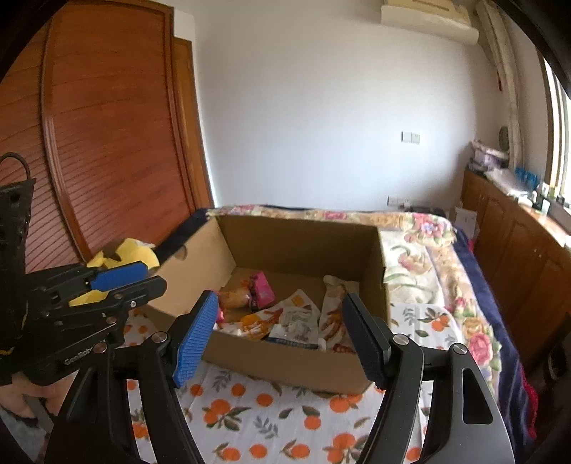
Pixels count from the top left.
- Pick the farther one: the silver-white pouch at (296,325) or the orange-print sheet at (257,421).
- Looks like the silver-white pouch.
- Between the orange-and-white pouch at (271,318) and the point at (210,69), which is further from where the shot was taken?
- The point at (210,69) lies farther out.
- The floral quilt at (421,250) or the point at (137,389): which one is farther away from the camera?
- The floral quilt at (421,250), it's more distant.
